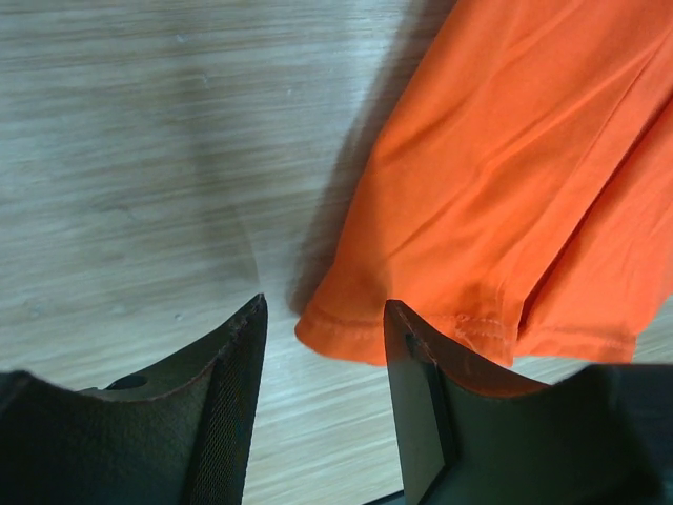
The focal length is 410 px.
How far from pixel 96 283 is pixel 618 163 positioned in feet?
0.712

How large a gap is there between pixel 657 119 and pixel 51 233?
23.4 centimetres

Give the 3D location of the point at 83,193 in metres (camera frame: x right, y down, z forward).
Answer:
(-0.074, -0.018, 0.120)

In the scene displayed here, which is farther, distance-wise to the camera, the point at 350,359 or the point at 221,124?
the point at 350,359

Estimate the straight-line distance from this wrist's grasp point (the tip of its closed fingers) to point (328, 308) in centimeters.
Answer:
1.1

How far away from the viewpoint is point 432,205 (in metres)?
0.153

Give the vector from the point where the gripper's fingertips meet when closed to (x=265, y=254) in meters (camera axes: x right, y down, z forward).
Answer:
(-0.023, -0.018, 0.001)

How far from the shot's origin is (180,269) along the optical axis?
14.3 centimetres

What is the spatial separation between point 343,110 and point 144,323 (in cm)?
10.3

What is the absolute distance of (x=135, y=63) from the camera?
10.7 cm

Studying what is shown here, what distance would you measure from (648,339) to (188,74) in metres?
0.325

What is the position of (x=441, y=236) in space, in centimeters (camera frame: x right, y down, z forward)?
(4.1, -0.7, 16.2)

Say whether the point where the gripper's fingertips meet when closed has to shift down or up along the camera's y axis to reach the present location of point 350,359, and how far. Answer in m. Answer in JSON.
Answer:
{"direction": "down", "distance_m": 0.025}

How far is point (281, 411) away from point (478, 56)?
172 mm

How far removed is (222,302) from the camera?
0.156 m

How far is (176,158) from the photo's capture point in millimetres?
123

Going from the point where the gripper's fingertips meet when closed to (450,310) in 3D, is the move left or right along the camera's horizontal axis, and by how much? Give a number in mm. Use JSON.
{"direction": "right", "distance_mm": 55}

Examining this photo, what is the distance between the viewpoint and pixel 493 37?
12.7 centimetres

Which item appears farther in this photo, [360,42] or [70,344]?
[70,344]

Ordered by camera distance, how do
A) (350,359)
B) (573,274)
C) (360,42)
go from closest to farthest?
1. (360,42)
2. (350,359)
3. (573,274)

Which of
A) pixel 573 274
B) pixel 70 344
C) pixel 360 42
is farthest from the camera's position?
pixel 573 274

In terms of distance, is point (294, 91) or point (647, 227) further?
point (647, 227)

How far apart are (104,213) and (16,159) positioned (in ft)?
0.083

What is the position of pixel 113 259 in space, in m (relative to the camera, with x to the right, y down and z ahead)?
(-0.073, 0.001, 0.133)

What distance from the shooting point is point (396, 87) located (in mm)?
132

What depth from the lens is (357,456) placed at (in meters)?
0.244

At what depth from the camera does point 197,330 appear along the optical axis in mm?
159
